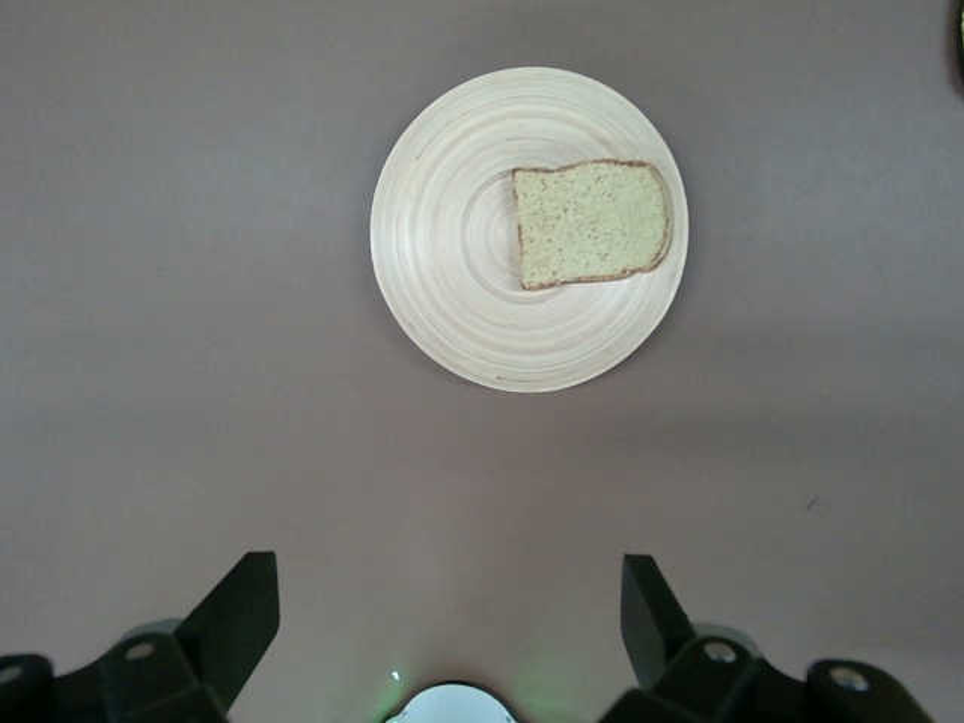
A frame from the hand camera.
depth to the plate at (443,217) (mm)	580
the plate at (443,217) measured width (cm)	30
